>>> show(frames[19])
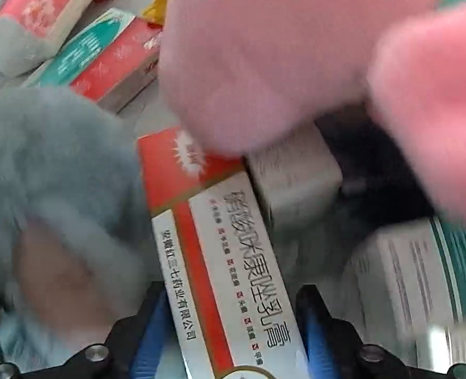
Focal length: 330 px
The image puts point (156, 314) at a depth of 99 millimetres.
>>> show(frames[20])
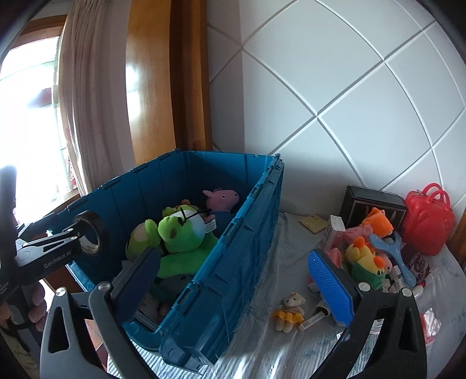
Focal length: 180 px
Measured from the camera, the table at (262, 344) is 310 millimetres away.
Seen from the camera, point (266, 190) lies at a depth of 357 millimetres.
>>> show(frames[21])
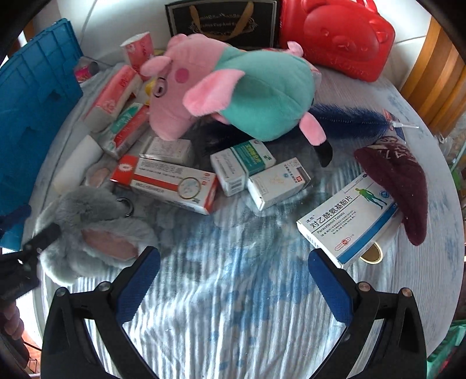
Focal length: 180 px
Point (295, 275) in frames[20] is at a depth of 492 millimetres.
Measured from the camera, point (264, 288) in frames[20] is 462 millimetres away.
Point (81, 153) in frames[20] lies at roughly 823 millimetres from the camera.
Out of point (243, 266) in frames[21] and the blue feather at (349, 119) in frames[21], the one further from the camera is the blue feather at (349, 119) in frames[21].
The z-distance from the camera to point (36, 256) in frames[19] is 115 millimetres.
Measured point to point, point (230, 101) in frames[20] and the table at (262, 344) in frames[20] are 844 millimetres apart.
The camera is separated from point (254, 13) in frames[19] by 69 millimetres.
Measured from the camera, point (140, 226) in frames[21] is 173 millimetres away.
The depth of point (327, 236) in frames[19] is 133 millimetres.
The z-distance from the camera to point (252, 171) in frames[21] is 181 millimetres.
